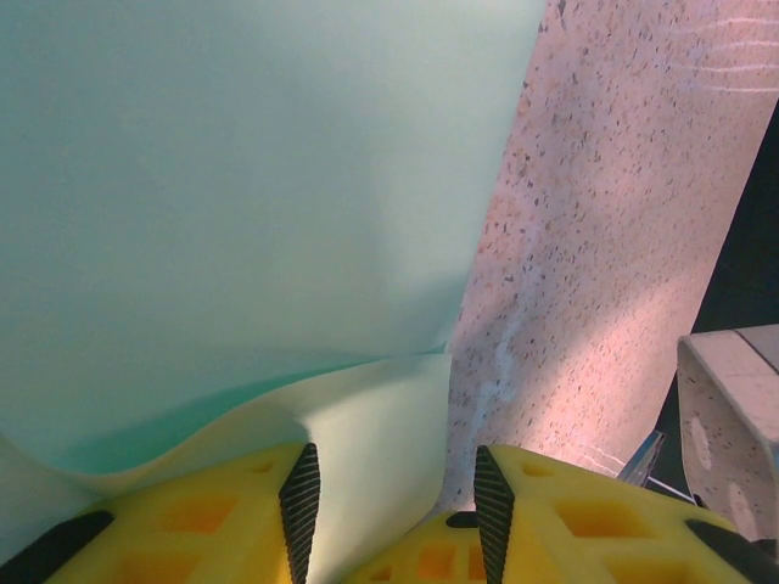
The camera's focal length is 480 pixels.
Judging by eye, the pale mint-green paper sheet at <247, 185> is 6.7 centimeters from the camera.
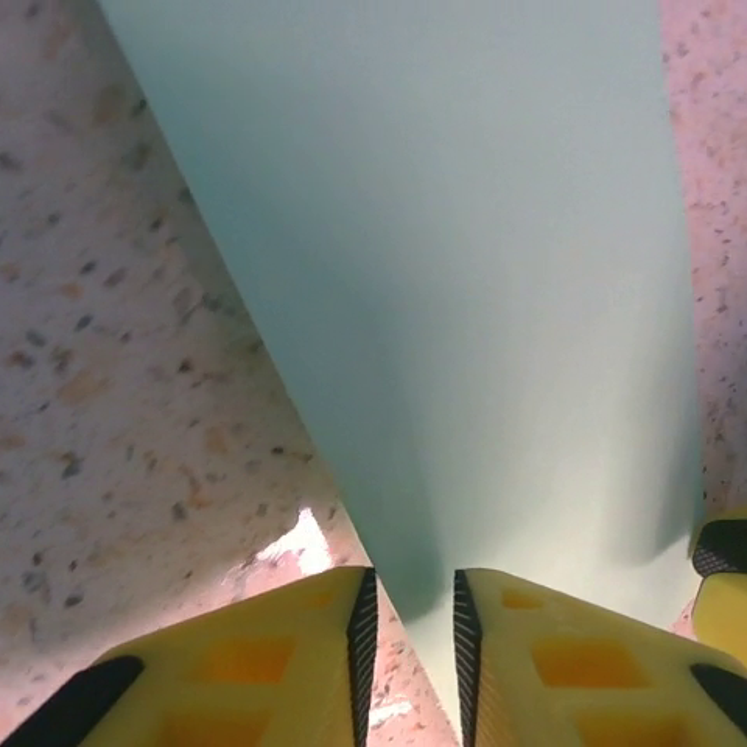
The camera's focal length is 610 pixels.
Judging by eye, the pale mint-green paper sheet at <433, 182> is 9.9 centimeters from the camera.
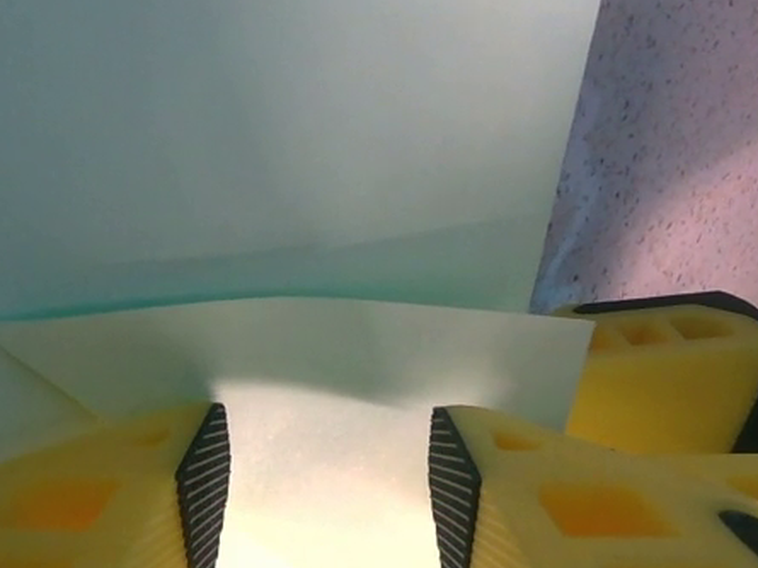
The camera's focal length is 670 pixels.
Judging by eye, the paper at <283, 16> is 9.0 centimeters from the camera.
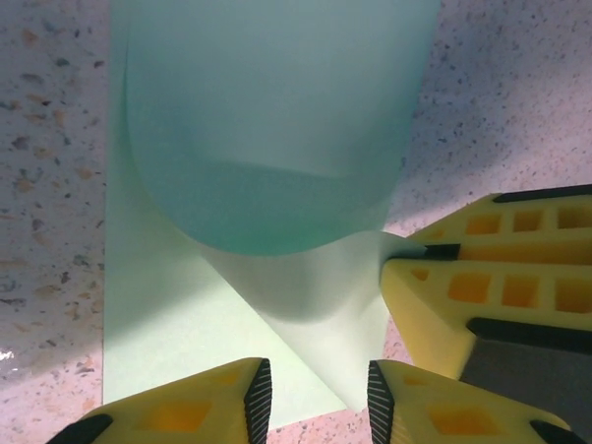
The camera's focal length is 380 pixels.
Judging by eye, the pale mint-green paper sheet at <212, 148> is 9.8 centimeters from the camera.
